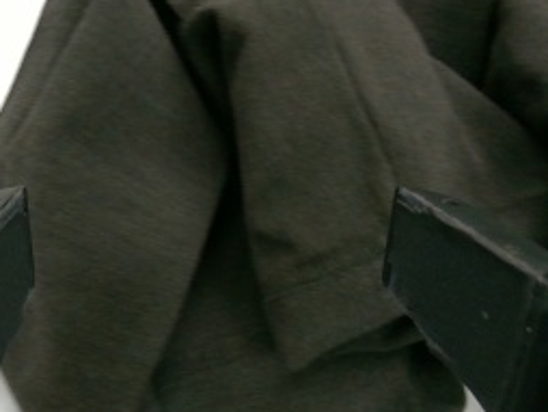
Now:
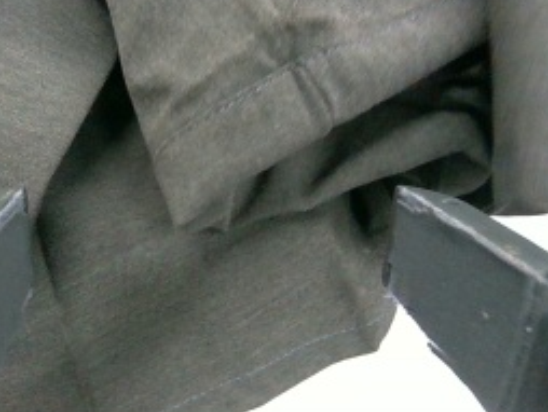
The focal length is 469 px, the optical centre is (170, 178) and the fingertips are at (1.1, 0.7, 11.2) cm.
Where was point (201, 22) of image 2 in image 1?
[328, 191]
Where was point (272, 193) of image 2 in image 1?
[364, 343]
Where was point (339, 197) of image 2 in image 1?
[411, 344]
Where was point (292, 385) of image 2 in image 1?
out of view
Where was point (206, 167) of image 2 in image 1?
[320, 325]
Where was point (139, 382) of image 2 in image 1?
out of view
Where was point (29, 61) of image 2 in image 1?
[158, 179]
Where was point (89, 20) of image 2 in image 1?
[208, 140]
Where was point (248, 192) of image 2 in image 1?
[344, 341]
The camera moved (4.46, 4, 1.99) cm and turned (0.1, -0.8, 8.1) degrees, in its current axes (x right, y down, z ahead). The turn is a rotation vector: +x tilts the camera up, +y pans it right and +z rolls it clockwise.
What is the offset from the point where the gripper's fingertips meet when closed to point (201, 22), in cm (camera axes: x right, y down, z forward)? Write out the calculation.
Same point in image 1: (328, 191)
Lens distortion: small
Corrected for the turn = (328, 191) rotated by (-0.1, 0.8, -8.1) degrees = (336, 169)
Disparity in y = 169 - 22 = 147 px
Pixels from centre = 169 - 178 = -9 px
Depth = (focal length · move down - pixels from centre · move ahead) / disparity = (469 · 4 - (-9) · 1.99) / 147 = (1876 - (-17.91)) / 147 = 1893.91 / 147 = 12.9 cm
Right of the camera = (x - centre x) · depth / focal length = (201 - 170) · 12.9 / 469 = 0.9 cm
Down from the camera = (y - centre y) · depth / focal length = (22 - 178) · 12.9 / 469 = -4.3 cm
From the fingertips = (right, down, depth) - fingertips = (0.9, -4.3, 12.9) - (1.1, 0.7, 11.2) = (-0.2, -5.0, 1.7) cm
Between the fingers? no
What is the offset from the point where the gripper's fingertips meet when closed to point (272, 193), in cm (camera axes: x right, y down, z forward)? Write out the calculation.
Same point in image 1: (364, 343)
Lens distortion: small
Corrected for the turn = (364, 343) rotated by (-0.1, 0.8, -8.1) degrees = (393, 315)
Disparity in y = 315 - 193 = 122 px
Pixels from centre = 315 - 178 = 137 px
Depth = (focal length · move down - pixels from centre · move ahead) / disparity = (469 · 4 - 137 · 1.99) / 122 = (1876 - 272.63) / 122 = 1603.37 / 122 = 13.1 cm
Right of the camera = (x - centre x) · depth / focal length = (272 - 170) · 13.1 / 469 = 2.8 cm
Down from the camera = (y - centre y) · depth / focal length = (193 - 178) · 13.1 / 469 = 0.4 cm
From the fingertips = (right, down, depth) - fingertips = (2.8, 0.4, 13.1) - (1.1, 0.7, 11.2) = (1.7, -0.3, 1.9) cm
Between the fingers? no
